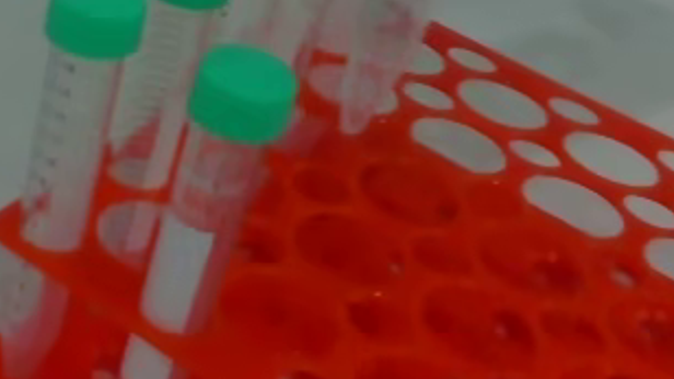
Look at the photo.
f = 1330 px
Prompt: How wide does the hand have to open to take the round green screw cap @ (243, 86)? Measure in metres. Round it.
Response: 0.02 m.

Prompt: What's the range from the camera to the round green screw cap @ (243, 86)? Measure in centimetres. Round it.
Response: 25 cm.

